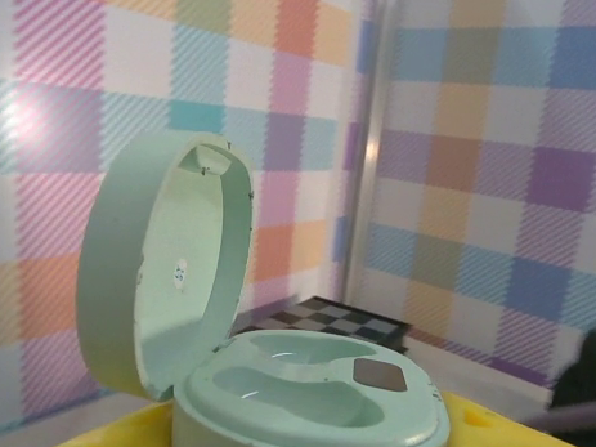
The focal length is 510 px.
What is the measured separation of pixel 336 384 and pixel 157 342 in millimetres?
32

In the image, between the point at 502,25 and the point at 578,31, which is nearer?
the point at 578,31

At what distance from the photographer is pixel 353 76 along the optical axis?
0.898m

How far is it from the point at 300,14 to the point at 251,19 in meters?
0.106

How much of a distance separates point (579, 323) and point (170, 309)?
81.1 cm

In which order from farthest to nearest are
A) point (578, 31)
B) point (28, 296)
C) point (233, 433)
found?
point (578, 31), point (28, 296), point (233, 433)

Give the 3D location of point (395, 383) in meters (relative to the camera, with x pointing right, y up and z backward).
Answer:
(0.015, -0.025, -0.078)

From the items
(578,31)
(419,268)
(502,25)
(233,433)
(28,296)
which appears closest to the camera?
(233,433)

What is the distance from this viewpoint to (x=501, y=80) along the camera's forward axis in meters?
0.803

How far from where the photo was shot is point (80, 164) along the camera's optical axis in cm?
54.4

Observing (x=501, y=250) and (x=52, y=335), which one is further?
(x=501, y=250)

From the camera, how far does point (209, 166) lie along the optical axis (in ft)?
0.311

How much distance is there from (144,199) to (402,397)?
0.046 metres

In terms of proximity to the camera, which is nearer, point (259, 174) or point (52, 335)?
point (52, 335)

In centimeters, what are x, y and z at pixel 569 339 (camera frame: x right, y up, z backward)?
(42.0, -17.9, -76.2)

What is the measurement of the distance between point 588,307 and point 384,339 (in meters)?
0.316

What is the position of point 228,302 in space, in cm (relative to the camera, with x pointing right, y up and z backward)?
(-1.5, -1.7, -10.9)

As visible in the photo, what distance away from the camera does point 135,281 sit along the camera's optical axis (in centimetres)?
6.5

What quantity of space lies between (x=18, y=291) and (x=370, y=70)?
67.2 centimetres

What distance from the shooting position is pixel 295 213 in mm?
851

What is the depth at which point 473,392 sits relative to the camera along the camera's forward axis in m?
0.680

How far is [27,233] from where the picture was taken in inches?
20.26

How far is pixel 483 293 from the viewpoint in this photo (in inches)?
33.24
